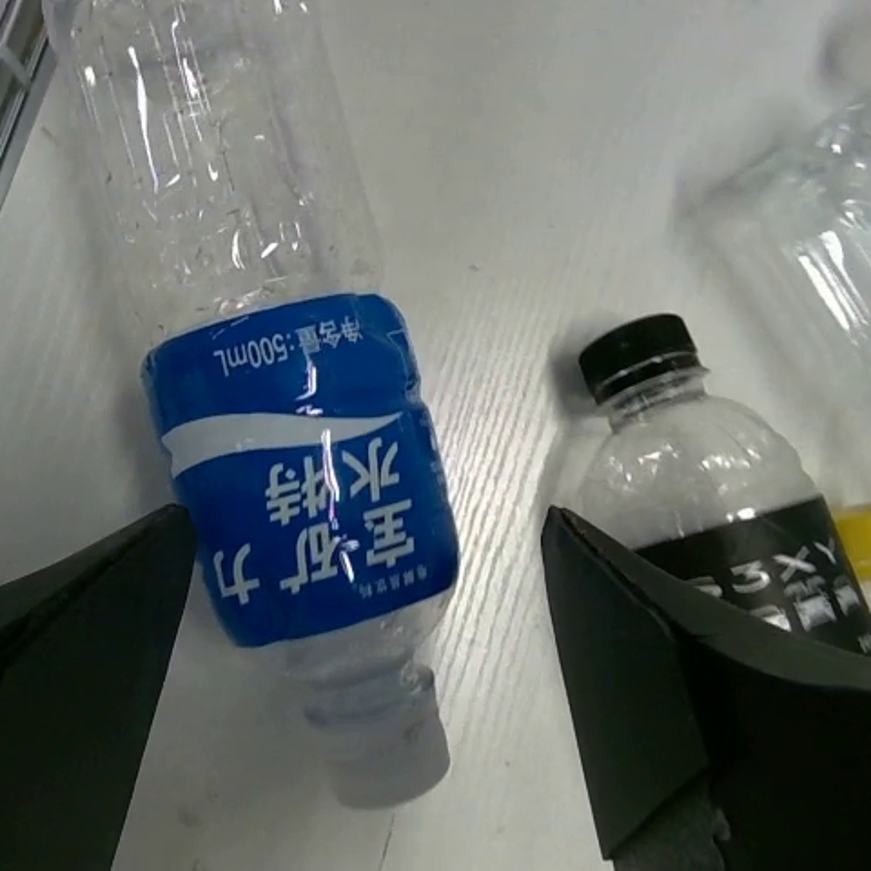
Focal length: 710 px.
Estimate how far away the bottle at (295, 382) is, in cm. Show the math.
True size ≈ 5.8 cm
Edges: (155, 419), (410, 352)
Apparent size = sqrt((410 - 155)^2 + (419 - 352)^2) = 264 px
Distance = focal length * true size / apparent size = 710 * 5.8 / 264 = 15.6 cm
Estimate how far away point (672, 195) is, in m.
0.233
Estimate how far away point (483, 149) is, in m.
0.222
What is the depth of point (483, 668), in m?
0.209
